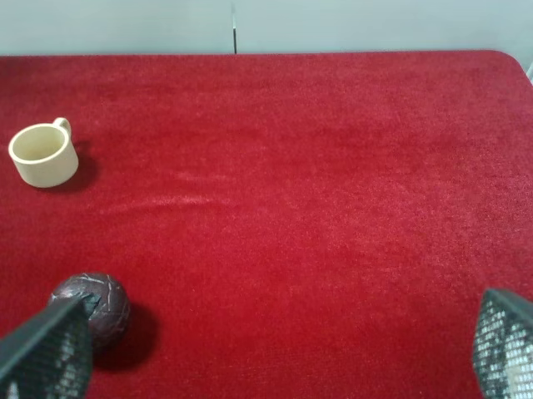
Query: Is the dark ball left or right of the robot hand? Tell me briefly.
Result: Measured against the claw, the dark ball lies left.
Query: Estimate how far from the lens the dark ball is. (Unit: m) Tell me briefly.
Result: In this image, the depth of the dark ball is roughly 0.109m.
